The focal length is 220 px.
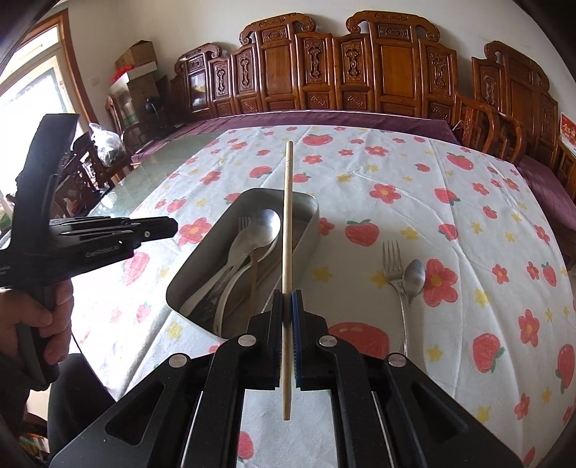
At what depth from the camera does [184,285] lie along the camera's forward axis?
24.9cm

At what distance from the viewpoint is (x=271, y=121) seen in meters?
1.058

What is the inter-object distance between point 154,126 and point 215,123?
64.3 cm

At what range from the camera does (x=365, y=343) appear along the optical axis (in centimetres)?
20.3

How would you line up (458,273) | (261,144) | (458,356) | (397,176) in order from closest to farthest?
(458,356) → (458,273) → (397,176) → (261,144)

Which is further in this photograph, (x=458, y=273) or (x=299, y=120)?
(x=299, y=120)

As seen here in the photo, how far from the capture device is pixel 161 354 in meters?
0.224

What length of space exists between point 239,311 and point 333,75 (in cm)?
128.4

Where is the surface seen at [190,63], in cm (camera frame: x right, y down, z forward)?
(-76.3, -142.5, 120.5)

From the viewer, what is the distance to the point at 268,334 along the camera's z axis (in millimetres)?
86

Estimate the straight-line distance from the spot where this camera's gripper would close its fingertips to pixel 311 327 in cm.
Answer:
3.9

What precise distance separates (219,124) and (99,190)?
0.907m

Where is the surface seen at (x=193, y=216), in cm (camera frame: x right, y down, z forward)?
(-18.0, -5.0, 40.0)

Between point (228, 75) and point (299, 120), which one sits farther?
point (228, 75)

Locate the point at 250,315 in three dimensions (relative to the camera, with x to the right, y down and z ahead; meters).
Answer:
(-0.042, 0.085, 0.248)

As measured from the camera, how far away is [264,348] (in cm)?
7.8

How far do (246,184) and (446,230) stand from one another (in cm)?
38.0

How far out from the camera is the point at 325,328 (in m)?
0.091

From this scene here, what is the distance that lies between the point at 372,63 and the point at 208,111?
3.992ft

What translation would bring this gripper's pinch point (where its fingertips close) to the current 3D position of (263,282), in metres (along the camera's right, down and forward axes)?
(-0.030, 0.013, 0.147)

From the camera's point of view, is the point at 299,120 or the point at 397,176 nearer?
the point at 397,176

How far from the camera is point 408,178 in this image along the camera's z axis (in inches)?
14.69

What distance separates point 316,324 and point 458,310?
0.730ft

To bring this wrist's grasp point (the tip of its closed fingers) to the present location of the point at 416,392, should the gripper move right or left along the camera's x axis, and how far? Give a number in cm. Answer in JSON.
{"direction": "right", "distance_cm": 4.1}

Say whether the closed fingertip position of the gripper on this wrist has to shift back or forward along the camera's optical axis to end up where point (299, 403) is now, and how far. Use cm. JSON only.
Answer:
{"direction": "forward", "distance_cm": 4.5}

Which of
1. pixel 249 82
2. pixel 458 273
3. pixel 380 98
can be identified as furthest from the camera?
pixel 249 82

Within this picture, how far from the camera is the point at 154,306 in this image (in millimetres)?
275
